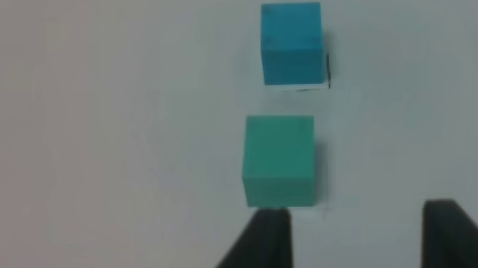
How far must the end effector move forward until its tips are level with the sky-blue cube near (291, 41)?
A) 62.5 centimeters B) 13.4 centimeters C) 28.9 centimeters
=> C
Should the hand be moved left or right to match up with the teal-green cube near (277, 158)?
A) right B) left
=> B
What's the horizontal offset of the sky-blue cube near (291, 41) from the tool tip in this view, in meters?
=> left 0.019 meters
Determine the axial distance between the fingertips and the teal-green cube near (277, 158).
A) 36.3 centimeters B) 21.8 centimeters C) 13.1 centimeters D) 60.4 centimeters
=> B
